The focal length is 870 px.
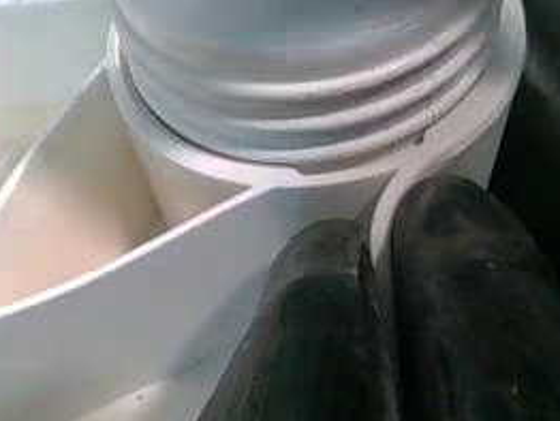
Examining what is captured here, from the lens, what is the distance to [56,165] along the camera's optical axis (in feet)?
0.411

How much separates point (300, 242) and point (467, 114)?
1.02 inches

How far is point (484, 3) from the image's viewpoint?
0.300ft

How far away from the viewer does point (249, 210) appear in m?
0.097

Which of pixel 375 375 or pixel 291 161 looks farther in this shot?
pixel 291 161

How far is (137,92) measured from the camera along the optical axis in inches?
4.17

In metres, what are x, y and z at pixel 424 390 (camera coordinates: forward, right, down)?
(0.070, 0.011, 0.014)

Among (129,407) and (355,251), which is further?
(129,407)

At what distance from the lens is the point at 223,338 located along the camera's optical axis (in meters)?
0.120

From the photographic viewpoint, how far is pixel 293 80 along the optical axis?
0.291 feet

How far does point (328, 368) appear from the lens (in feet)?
0.221

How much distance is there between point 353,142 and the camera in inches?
3.66

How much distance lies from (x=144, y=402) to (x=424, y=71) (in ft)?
0.219

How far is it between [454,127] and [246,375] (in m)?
0.040

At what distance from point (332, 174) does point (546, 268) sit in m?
0.027

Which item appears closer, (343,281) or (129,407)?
(343,281)

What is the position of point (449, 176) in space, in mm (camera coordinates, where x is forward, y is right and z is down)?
(92, 18, -4)
